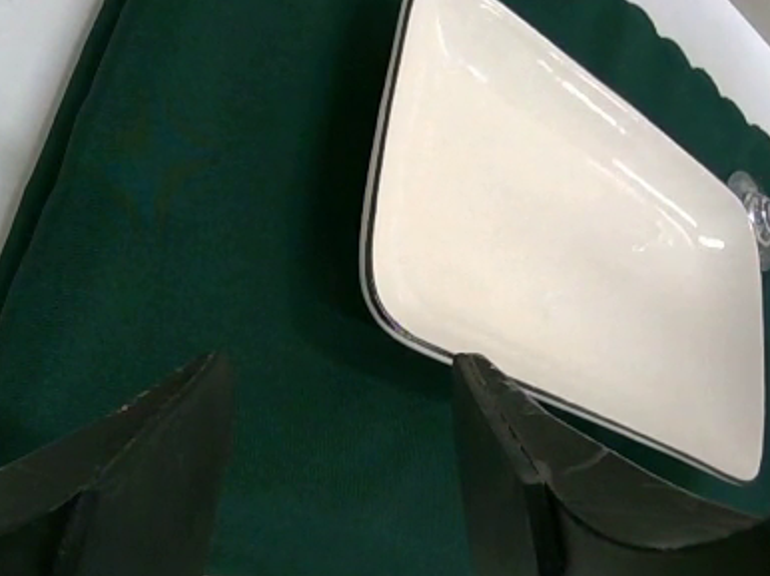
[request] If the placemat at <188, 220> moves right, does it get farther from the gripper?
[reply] no
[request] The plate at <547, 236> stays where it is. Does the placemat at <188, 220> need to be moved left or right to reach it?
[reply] right
